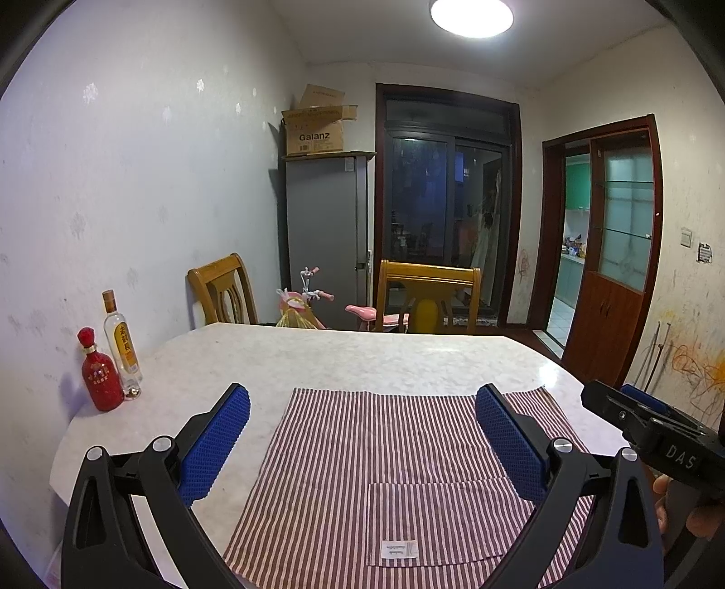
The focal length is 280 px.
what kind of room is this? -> a home dining area
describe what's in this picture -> A gripper reaches over a pale table with a cloth and two bottles on it, with chairs, a tall grey fridge and doorways in the room behind.
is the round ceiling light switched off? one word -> On
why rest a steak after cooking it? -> so it keeps its juices
What depth does the camera see point (517, 243) at? Roughly is fine. -> Approx. 2.6 meters
So which is further, the striped cloth near (390, 458) or the point near (317, 129)? -> The point near (317, 129)
In terms of distance to the camera, which is greater: the fridge near (326, 236) or point (540, 231)? -> Point (540, 231)
Distance from camera: which is greater, point (292, 472) or the table near (363, 358)? -> The table near (363, 358)
